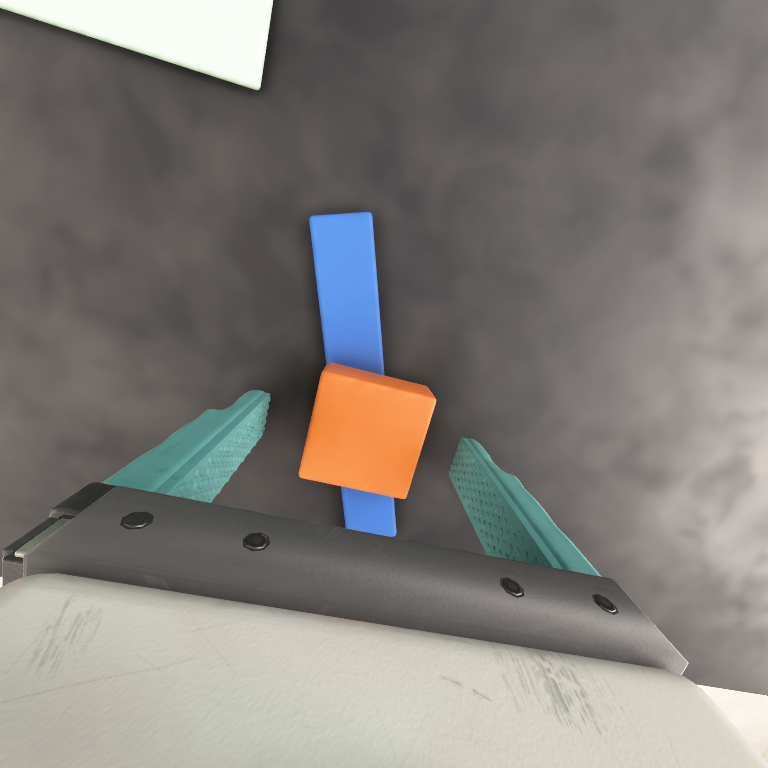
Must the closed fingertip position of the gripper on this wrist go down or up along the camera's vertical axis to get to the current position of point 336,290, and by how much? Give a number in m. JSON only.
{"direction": "up", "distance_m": 0.074}

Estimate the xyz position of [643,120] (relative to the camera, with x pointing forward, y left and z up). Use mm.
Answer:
(162, -125, 127)

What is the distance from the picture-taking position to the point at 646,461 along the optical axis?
0.682 feet

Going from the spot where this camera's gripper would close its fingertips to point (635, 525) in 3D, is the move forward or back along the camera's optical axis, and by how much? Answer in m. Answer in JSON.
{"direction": "forward", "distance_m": 0.036}

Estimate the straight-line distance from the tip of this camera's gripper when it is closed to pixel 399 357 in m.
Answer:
0.047

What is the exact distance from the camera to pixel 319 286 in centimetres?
16.6

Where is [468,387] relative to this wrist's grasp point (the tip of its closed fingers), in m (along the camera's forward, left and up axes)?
(0.007, -0.059, 0.026)

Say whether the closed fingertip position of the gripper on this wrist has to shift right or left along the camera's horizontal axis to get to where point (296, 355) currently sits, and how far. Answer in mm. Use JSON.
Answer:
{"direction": "left", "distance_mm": 36}

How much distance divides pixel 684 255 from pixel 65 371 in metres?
0.333

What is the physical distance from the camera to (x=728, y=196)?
17.3cm

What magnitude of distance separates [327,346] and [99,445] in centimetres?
14.1

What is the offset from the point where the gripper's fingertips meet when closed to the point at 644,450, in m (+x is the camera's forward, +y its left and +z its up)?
(0.023, -0.170, -0.012)

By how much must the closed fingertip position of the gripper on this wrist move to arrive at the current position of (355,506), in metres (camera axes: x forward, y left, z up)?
(0.013, 0.006, -0.043)

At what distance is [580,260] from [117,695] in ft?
0.708

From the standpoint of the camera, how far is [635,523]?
0.717 feet

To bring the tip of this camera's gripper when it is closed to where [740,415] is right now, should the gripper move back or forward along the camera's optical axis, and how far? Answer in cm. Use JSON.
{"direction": "forward", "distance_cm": 2.0}

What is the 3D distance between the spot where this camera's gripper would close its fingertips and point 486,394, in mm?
73

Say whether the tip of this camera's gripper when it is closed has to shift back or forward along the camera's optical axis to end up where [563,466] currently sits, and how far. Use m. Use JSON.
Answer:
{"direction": "forward", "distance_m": 0.022}

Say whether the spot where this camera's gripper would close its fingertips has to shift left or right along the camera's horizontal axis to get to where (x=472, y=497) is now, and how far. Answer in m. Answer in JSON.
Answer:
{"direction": "right", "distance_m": 0.052}

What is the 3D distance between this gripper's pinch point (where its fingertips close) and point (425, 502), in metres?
0.062
